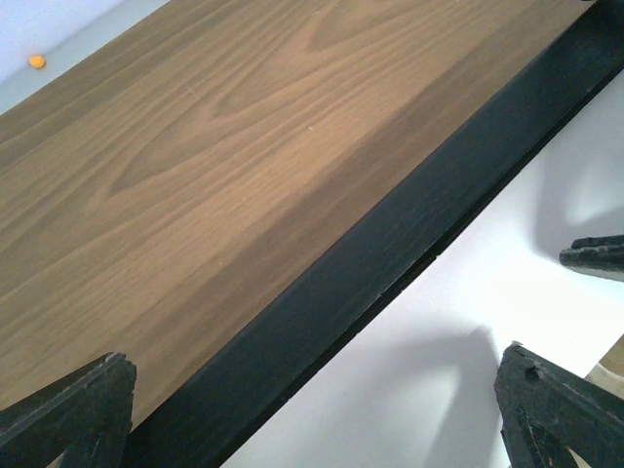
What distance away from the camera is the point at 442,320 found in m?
0.11

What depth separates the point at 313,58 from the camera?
5.77 inches

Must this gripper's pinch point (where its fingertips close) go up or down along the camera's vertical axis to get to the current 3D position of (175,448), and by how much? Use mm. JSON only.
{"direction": "down", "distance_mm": 18}

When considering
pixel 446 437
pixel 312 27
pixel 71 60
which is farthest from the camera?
pixel 71 60

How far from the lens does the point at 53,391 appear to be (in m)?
0.07

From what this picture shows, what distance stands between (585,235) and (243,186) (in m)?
0.11

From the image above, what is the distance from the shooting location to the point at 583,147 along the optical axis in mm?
120

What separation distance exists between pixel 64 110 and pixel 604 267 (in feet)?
0.60

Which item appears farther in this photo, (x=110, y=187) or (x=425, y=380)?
(x=110, y=187)

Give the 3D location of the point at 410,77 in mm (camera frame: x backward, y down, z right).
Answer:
(-141, -60, 37)

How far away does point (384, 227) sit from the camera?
106 mm

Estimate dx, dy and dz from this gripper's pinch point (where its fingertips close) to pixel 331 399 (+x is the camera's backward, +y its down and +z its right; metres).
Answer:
(-0.011, 0.011, 0.005)

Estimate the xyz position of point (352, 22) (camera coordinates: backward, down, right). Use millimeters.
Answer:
(-150, -85, 17)

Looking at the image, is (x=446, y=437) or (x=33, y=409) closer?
(x=33, y=409)

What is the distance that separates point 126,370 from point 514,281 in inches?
4.21

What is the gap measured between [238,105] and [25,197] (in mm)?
84

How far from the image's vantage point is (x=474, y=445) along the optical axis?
102 mm

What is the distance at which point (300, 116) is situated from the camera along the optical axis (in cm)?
13.9

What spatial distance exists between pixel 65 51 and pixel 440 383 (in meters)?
0.21

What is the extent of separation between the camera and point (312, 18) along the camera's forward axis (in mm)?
152

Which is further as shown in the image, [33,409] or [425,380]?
[425,380]

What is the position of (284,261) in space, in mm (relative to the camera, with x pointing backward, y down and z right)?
(-124, 8, -9)

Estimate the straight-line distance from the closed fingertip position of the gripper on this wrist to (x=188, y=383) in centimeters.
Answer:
3.2

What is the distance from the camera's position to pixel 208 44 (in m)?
0.15

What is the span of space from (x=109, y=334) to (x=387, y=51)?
0.14 meters

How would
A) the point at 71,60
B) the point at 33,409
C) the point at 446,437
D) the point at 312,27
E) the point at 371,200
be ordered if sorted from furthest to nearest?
the point at 71,60, the point at 312,27, the point at 371,200, the point at 446,437, the point at 33,409

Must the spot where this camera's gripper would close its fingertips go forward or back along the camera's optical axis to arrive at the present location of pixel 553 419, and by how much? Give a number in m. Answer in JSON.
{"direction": "back", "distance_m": 0.024}
